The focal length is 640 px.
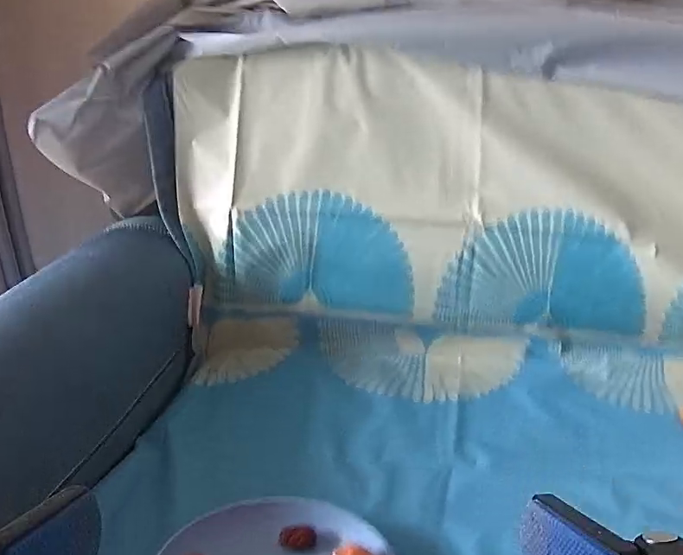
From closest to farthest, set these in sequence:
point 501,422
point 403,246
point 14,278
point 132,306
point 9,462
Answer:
point 9,462 < point 501,422 < point 132,306 < point 403,246 < point 14,278

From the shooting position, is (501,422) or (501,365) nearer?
(501,422)

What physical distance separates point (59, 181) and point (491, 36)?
2.700 ft

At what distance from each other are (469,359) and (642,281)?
0.804 ft

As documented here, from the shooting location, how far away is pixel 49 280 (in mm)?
698

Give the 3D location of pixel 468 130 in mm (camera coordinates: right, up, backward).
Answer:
(155, 181, -771)

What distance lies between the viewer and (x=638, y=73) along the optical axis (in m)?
0.70

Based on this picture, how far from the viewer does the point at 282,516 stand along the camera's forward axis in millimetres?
534

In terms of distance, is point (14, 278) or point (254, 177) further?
point (14, 278)

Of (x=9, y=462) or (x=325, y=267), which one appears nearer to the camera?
(x=9, y=462)

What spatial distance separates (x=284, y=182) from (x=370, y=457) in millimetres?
371

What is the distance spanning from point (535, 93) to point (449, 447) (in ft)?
1.41

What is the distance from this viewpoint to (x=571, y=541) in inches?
4.05

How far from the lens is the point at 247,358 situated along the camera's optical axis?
2.750ft

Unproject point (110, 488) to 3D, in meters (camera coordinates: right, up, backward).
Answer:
(-0.230, -0.207, -0.590)

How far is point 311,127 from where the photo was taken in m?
0.81

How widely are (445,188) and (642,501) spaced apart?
433 millimetres

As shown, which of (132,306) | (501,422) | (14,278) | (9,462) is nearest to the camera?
(9,462)

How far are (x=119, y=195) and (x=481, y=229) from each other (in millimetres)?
517

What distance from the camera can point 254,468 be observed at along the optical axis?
625 mm

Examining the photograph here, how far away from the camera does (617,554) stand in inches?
3.44

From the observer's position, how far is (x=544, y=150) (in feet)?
2.48

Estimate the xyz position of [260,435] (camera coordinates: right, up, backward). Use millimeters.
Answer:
(-87, -169, -678)
